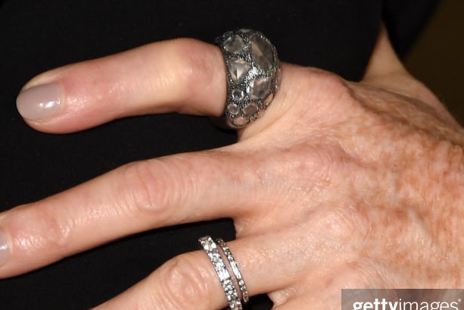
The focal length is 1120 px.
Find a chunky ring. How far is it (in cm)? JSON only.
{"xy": [247, 76], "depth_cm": 30.9}
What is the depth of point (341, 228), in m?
0.319
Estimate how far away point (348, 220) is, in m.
0.320
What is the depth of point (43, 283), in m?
0.300
